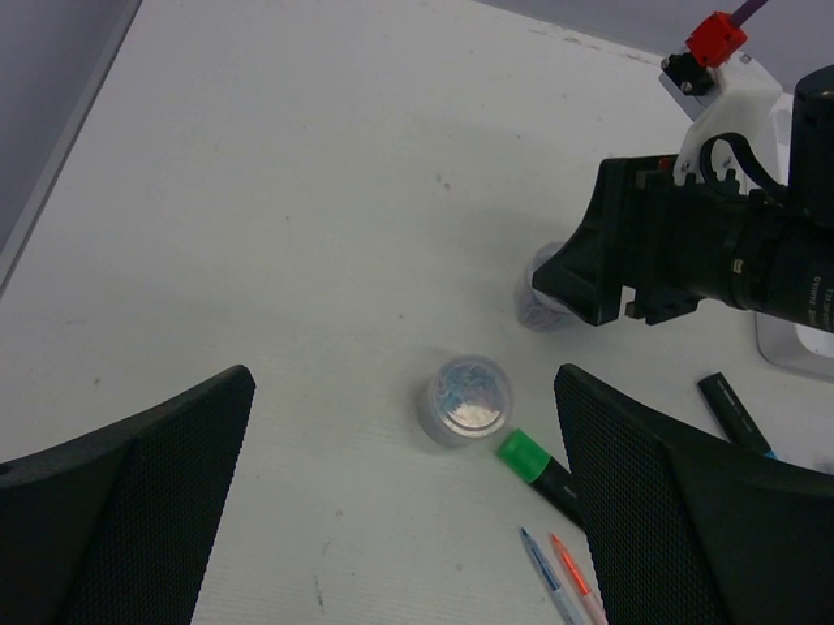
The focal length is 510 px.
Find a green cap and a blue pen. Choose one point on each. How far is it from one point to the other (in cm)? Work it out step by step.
Green cap: pixel (523, 455), depth ≈ 37.4 cm
Blue pen: pixel (560, 598), depth ≈ 35.7 cm
Difference in the image plane ≈ 10.1 cm
Depth difference = 37.4 - 35.7 = 1.7 cm
Straight-line distance = sqrt(difference in the image plane^2 + depth difference^2) = sqrt(10.1^2 + 1.7^2) = 10.2 cm
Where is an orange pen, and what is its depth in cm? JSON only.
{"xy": [580, 582], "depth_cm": 36.3}
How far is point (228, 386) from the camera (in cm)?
12.9
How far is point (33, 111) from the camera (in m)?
0.407
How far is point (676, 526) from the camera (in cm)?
8.1
